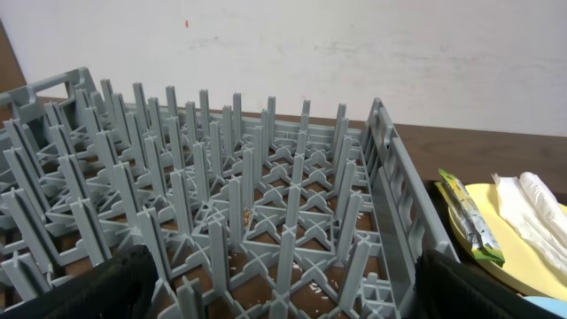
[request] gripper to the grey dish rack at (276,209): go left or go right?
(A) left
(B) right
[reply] A
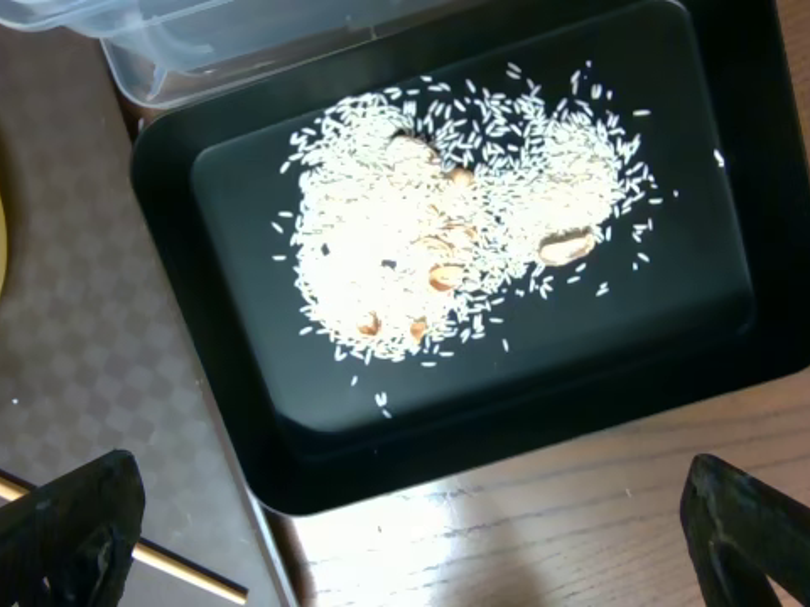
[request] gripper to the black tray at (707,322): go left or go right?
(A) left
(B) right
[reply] B
